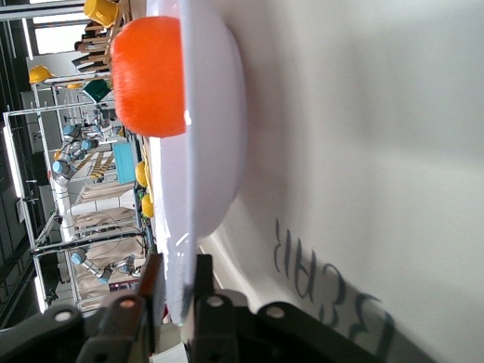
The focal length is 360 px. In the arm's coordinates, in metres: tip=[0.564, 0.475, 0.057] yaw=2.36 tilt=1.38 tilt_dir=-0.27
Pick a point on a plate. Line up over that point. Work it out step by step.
Plate: pixel (197, 165)
Where the gripper would land: (281, 250)
Error right in the image ≈ 0.005 m, ignoring height (the point only appears left of the landing spot because of the viewpoint)
Error up in the image ≈ 0.066 m
Image right, in the arm's axes = (cos(yaw), sin(yaw)) = (cos(2.36), sin(2.36)) = (-0.710, 0.704)
Image up, in the arm's axes = (-sin(yaw), cos(yaw)) = (-0.704, -0.710)
Move = error right × image right + error up × image up = 0.005 × (-0.710, 0.704) + 0.066 × (-0.704, -0.710) = (-0.050, -0.043) m
Goal = tip + move = (0.564, 0.475) + (-0.050, -0.043) = (0.514, 0.432) m
Distance to move = √((-0.050)² + (-0.043)²) = 0.066 m
Already lined up (within 0.02 m)? 0.066 ≥ 0.02, so no
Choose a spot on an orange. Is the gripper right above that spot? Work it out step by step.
Orange: pixel (148, 72)
Where the gripper would land: (281, 250)
Error right in the image ≈ -0.080 m
Error up in the image ≈ 0.063 m
Image right, in the arm's axes = (cos(yaw), sin(yaw)) = (cos(2.36), sin(2.36)) = (-0.710, 0.704)
Image up, in the arm's axes = (-sin(yaw), cos(yaw)) = (-0.704, -0.710)
Move = error right × image right + error up × image up = -0.080 × (-0.710, 0.704) + 0.063 × (-0.704, -0.710) = (0.012, -0.101) m
Goal = tip + move = (0.564, 0.475) + (0.012, -0.101) = (0.576, 0.374) m
Distance to move = √(0.012² + (-0.101)²) = 0.102 m
Lined up (within 0.02 m)? 0.102 ≥ 0.02, so no
